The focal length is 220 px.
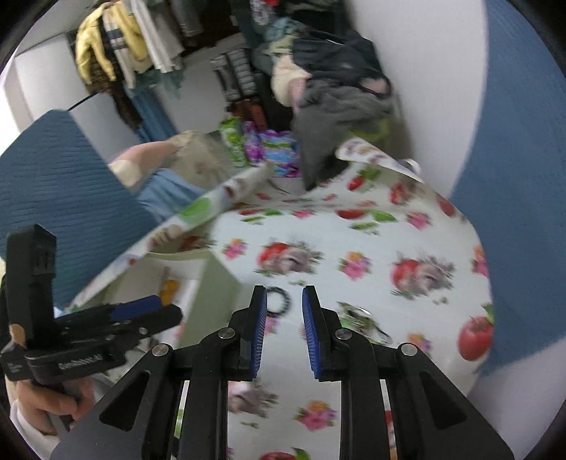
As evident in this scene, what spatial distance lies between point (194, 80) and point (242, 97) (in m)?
0.91

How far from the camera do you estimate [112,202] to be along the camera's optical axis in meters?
0.41

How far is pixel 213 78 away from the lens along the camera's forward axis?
169.1 centimetres

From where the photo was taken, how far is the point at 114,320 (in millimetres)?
153

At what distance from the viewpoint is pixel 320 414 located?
8.75 inches

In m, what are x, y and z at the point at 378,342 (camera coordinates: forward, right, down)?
(0.266, 0.141, 0.154)

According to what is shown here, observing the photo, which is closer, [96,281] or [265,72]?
[96,281]

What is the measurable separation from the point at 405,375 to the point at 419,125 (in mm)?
813

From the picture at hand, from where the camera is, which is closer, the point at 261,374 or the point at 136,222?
the point at 261,374

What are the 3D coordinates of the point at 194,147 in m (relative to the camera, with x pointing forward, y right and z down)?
(0.776, -0.348, -0.358)

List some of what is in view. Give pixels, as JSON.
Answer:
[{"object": "chains", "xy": [360, 318]}, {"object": "hair tie", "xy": [280, 301]}]

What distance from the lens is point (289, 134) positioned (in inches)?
54.59

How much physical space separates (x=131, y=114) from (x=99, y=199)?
1.47 m

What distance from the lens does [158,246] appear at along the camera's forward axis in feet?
1.28

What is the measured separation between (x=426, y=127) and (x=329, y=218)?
0.51 m

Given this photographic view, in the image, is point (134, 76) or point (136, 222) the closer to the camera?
point (136, 222)

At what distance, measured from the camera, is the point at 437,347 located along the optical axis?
0.741 ft

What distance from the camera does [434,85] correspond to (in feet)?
1.23
